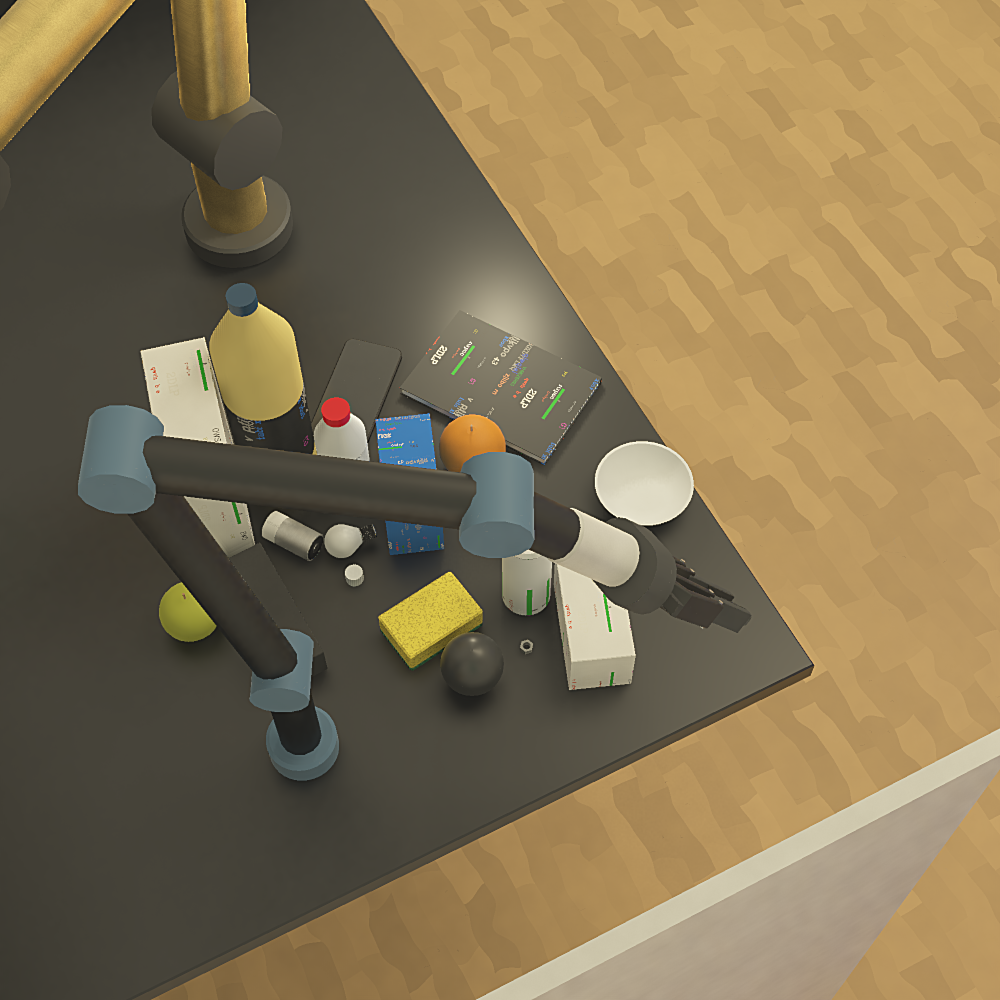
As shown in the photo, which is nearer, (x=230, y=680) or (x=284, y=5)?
(x=230, y=680)

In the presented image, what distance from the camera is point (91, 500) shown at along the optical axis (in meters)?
1.131

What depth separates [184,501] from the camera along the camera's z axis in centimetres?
119.8

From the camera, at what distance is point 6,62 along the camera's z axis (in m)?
1.478

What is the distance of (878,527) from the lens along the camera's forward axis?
267.3cm

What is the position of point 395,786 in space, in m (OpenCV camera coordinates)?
(-0.107, 0.295, 1.591)

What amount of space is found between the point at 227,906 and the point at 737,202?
196.9cm

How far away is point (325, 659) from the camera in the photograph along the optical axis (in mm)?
1667

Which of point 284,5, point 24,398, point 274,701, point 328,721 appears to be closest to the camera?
point 274,701

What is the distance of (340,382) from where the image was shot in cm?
184.7

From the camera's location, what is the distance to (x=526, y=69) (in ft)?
10.683

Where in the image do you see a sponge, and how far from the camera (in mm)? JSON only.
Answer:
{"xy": [430, 620], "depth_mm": 1653}

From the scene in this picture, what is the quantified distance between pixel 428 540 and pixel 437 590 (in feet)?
0.227

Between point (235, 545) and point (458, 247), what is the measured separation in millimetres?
513

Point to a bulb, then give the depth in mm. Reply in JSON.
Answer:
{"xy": [347, 539], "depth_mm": 1705}

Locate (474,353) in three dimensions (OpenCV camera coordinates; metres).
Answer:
(-0.031, -0.176, 1.863)

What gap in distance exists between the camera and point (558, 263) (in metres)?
2.982

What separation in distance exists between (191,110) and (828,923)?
1137mm

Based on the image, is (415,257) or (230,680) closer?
(230,680)
